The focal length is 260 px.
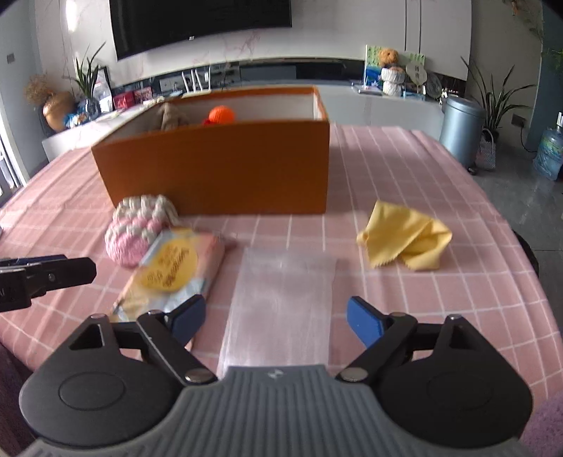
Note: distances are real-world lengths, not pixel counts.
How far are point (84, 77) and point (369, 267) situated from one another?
7.386 ft

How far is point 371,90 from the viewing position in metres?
1.309

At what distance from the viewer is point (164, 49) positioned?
1.328 meters

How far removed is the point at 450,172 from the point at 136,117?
0.551 metres

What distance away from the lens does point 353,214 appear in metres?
0.313

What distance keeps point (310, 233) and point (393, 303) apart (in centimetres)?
12.0

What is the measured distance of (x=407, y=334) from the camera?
0.074 m

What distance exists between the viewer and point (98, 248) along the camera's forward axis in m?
0.292

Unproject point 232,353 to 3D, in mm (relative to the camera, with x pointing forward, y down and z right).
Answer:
(188, 90, -36)

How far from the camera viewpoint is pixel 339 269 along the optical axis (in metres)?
0.252

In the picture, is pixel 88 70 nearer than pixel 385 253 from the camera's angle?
No

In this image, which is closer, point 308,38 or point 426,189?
point 426,189

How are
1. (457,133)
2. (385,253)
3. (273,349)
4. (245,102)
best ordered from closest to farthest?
1. (273,349)
2. (385,253)
3. (245,102)
4. (457,133)

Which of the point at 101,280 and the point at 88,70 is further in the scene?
the point at 88,70

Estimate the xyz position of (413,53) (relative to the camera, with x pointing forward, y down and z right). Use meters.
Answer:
(1.180, -1.143, 0.837)

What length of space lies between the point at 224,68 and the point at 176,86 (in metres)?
0.368

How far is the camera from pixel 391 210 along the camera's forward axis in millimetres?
253

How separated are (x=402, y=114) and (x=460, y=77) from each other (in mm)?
628

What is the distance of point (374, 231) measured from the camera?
24.6cm

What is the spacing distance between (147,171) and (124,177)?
1.60 inches

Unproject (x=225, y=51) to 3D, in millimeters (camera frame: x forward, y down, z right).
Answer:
(1347, -1178, -340)

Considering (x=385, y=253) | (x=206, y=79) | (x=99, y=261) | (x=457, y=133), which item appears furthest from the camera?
(x=206, y=79)

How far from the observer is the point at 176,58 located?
1.381 meters
